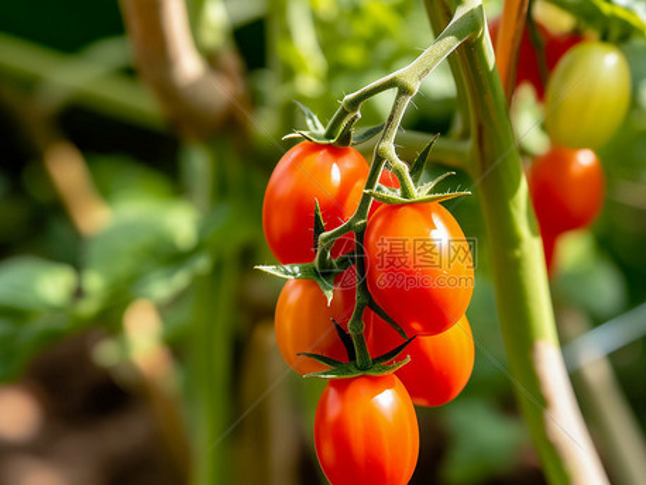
distance from camera to the unripe green tomato located at [587, 96] = 0.369 m
distance from camera to the tomato calyx located at [351, 363] = 0.314 m
distance from camera to the cluster of tomatoes on vine located at [389, 291] = 0.299 m
distance from camera to point [540, 186] = 0.397 m
distance from camera to the cherry tomato located at [367, 437] = 0.312 m
distance from camera to point [205, 10] = 0.499 m
line length point [563, 131] to the unripe green tomato located at [587, 96] = 0.021 m
distance from the tomato calyx located at [351, 363] to point [540, 186] = 0.117 m
